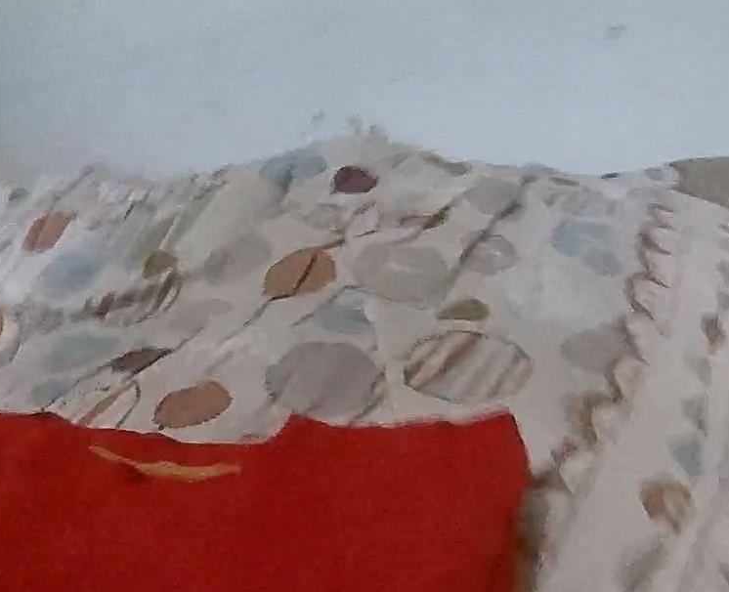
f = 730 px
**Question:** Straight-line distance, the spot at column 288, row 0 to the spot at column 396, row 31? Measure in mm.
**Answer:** approx 258 millimetres

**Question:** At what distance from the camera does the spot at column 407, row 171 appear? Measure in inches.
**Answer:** About 28.8 inches from the camera.

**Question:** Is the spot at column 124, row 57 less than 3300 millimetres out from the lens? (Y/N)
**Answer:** Y

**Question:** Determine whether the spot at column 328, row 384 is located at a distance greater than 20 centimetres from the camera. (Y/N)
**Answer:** Y

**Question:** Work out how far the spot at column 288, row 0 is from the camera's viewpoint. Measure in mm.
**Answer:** Around 1519 millimetres.

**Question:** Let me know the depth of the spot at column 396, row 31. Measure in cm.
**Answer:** It's roughly 146.1 centimetres from the lens.

